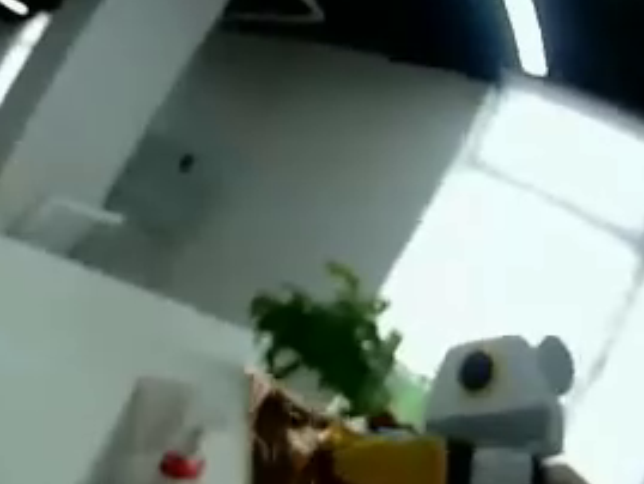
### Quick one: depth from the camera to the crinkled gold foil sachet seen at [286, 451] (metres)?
0.142 metres.

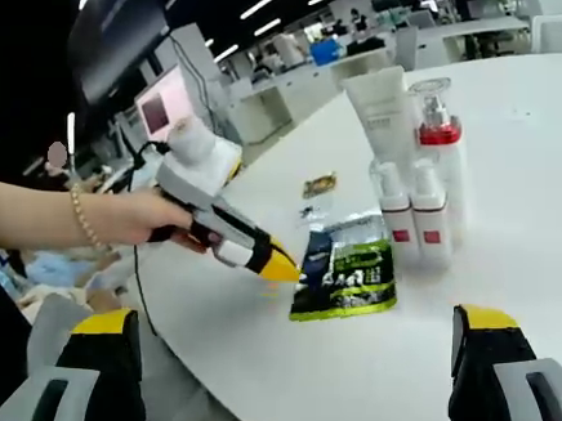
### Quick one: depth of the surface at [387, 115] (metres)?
0.217 metres.

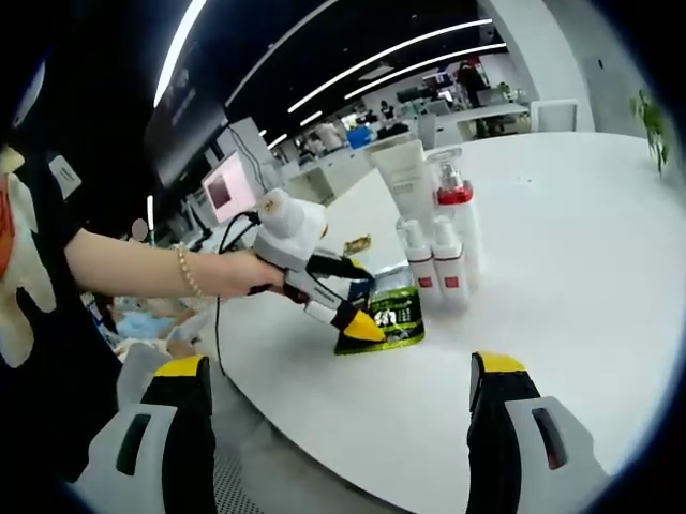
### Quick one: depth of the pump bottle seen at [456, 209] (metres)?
0.202 metres.

